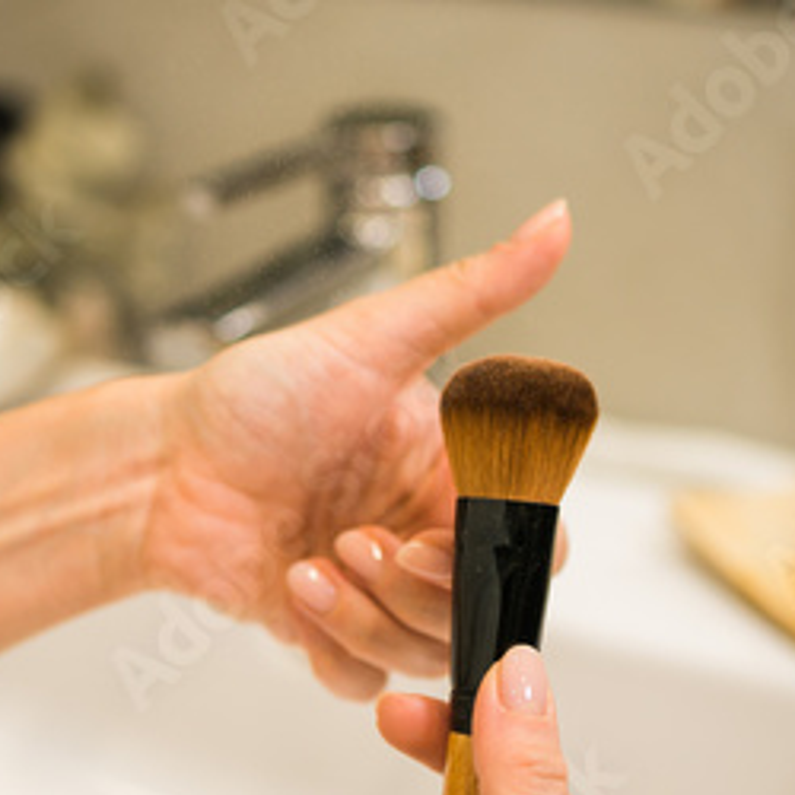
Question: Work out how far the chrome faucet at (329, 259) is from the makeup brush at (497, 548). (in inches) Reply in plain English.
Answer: About 8.5 in apart.

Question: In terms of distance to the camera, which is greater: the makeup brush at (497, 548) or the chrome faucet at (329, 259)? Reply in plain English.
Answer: The chrome faucet sits farther back.

